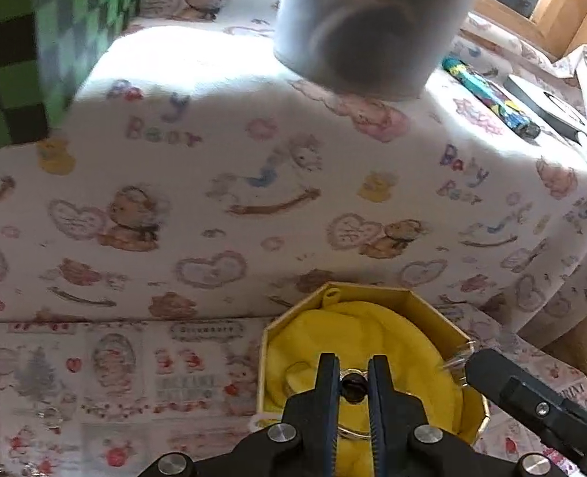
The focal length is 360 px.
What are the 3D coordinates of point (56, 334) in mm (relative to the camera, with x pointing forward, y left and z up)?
(179, 151, -54)

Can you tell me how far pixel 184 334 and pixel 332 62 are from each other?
166 mm

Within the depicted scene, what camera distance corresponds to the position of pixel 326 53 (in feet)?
0.418

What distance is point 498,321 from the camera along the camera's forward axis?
27.7 cm

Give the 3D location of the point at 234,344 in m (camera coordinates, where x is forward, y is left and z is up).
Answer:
(0.205, 0.037, -0.063)

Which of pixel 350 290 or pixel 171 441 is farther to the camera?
pixel 350 290

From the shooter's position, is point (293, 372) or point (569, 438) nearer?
point (569, 438)

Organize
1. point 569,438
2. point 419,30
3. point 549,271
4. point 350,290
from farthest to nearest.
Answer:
1. point 549,271
2. point 350,290
3. point 419,30
4. point 569,438

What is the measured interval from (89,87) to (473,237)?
20.5 cm

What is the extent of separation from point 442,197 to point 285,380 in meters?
0.116

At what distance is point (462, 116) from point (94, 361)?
0.785ft

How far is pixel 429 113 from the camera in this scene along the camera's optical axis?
14.2 cm

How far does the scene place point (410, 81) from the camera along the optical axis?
13.8cm

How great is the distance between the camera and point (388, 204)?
0.161 meters

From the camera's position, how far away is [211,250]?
0.166 meters

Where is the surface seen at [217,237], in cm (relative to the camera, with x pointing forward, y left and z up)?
(16.1, 3.5, 0.1)

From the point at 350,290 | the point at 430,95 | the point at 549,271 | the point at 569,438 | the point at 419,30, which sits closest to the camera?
the point at 569,438

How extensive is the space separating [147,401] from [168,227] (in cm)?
9.8

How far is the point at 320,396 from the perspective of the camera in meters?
0.093

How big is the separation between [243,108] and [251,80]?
0.039 feet

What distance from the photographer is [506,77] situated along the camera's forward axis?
21.7 cm

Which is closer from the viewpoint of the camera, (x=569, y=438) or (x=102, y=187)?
(x=569, y=438)

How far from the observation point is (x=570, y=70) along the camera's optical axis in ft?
0.757
